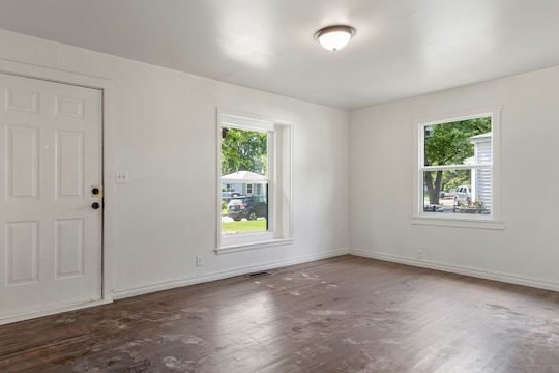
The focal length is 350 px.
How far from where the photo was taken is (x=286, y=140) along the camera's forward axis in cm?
536

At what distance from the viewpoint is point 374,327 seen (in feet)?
9.78

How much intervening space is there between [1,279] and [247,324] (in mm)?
2162

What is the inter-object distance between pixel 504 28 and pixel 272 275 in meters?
3.61

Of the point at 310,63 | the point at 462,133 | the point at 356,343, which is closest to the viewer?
the point at 356,343

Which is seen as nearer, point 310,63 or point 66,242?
point 66,242

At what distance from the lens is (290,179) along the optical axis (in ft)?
17.4

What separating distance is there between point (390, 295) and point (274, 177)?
93.3 inches

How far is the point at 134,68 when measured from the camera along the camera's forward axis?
3712 millimetres

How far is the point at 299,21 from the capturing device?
2930mm

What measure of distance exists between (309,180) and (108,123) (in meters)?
3.11

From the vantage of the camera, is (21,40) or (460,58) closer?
(21,40)

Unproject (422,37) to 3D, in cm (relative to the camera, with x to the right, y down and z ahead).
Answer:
(131, -137, 328)

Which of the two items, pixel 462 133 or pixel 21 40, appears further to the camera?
pixel 462 133

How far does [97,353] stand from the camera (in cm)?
242

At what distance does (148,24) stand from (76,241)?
7.04 ft

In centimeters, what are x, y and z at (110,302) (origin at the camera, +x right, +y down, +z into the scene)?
(-172, 117, 347)

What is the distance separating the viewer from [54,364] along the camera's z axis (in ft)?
7.47

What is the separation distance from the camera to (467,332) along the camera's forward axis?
2.95 m

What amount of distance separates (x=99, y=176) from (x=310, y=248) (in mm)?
3317

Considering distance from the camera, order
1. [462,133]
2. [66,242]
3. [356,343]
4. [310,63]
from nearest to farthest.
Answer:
[356,343]
[66,242]
[310,63]
[462,133]

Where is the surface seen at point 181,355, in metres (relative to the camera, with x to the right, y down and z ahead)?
(-0.69, 1.18, 2.42)

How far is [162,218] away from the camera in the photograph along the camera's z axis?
392cm
